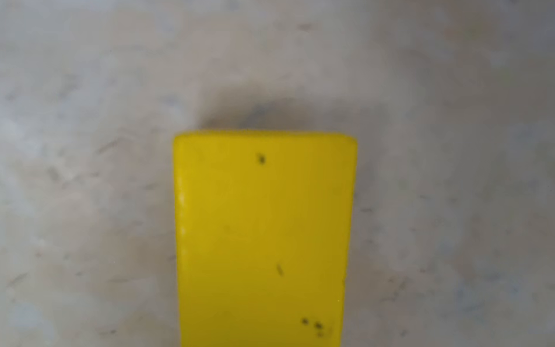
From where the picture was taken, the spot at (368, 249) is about 89 millimetres away.
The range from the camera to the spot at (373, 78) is 78 millimetres.
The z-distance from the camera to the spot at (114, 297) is 84 millimetres.
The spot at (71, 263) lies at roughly 80 millimetres from the camera.
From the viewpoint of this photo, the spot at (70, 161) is 74 millimetres away.
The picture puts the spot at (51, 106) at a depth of 71 millimetres.
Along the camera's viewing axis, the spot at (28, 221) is 76 millimetres out.
